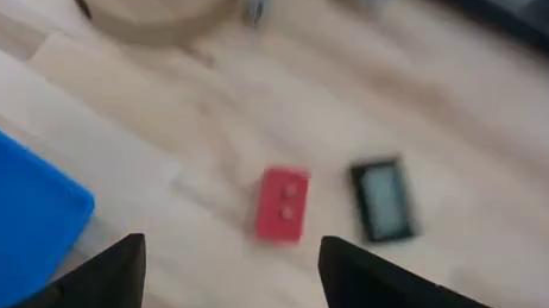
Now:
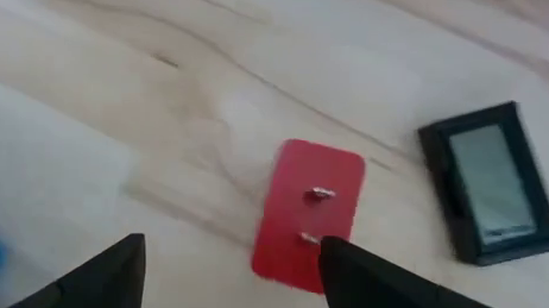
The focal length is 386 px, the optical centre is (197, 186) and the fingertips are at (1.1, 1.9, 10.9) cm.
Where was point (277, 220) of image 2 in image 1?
[266, 207]
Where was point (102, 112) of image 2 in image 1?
[160, 135]
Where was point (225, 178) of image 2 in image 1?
[233, 185]
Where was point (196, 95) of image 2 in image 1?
[218, 132]
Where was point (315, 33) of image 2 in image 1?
[292, 102]
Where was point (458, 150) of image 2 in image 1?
[368, 180]
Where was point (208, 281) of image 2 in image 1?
[219, 245]
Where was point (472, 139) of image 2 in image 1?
[376, 175]
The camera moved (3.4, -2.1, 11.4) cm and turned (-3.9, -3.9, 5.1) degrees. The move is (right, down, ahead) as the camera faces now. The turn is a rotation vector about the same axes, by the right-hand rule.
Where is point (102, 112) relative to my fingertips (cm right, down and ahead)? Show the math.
Match in image 1: (160, 135)
Lens distortion: small
Corrected for the turn = (160, 135) rotated by (3.9, 3.9, -5.1) degrees = (181, 111)
Shift in x = 181 - 102 = 79 px
Pixels from centre = 181 - 197 = -16 px
Depth = (focal length × move right - pixels from centre × move ahead) / shift = (386 × 3.4 - (-16) × 11.4) / 79 = (1312.4 - (-182.4)) / 79 = 1494.8 / 79 = 18.9 cm
Right of the camera = (x - centre x) × depth / focal length = (102 - 197) × 18.9 / 386 = -4.7 cm
Down from the camera = (y - centre y) × depth / focal length = (112 - 186) × 18.9 / 386 = -3.6 cm
Offset = (right, down, depth) - fingertips = (-4.7, -3.6, 18.9) - (1.1, 1.9, 10.9) = (-5.8, -5.5, 8.0) cm
Between the fingers? no
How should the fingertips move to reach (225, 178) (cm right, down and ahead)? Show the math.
Match in image 1: (233, 185)
Lens distortion: small
Corrected for the turn = (233, 185) rotated by (3.9, 3.9, -5.1) degrees = (258, 154)
Shift in x = 258 - 225 = 33 px
Pixels from centre = 258 - 197 = 61 px
Depth = (focal length × move right - pixels from centre × move ahead) / shift = (386 × 3.4 - 61 × 11.4) / 33 = (1312.4 - 695.4) / 33 = 617 / 33 = 18.7 cm
Right of the camera = (x - centre x) × depth / focal length = (225 - 197) × 18.7 / 386 = 1.4 cm
Down from the camera = (y - centre y) × depth / focal length = (178 - 186) × 18.7 / 386 = -0.4 cm
Offset = (right, down, depth) - fingertips = (1.4, -0.4, 18.7) - (1.1, 1.9, 10.9) = (0.3, -2.3, 7.8) cm
Between the fingers? no
